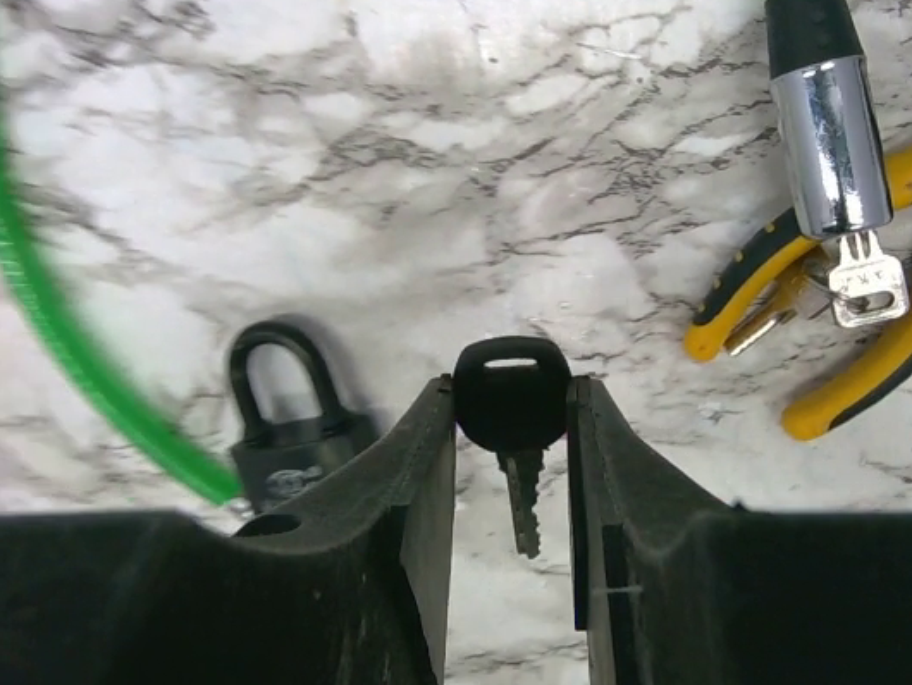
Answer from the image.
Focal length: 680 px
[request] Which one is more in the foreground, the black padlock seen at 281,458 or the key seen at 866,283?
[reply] the key
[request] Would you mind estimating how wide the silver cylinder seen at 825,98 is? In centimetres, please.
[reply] 2 centimetres
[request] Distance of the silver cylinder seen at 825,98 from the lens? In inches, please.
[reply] 6 inches
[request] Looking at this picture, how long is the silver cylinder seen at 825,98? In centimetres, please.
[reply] 4 centimetres
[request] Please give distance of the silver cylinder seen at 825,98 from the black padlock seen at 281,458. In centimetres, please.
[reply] 20 centimetres
